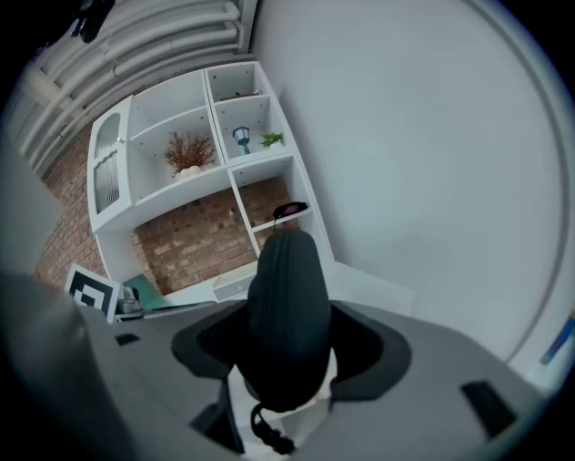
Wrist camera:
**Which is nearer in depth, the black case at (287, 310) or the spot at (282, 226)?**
The black case at (287, 310)

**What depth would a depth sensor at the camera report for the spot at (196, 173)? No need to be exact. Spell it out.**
Fifty centimetres

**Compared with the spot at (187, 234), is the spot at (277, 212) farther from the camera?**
No

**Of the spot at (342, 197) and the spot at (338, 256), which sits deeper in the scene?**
The spot at (338, 256)

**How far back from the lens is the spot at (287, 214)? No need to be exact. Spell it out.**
Fifty-four centimetres

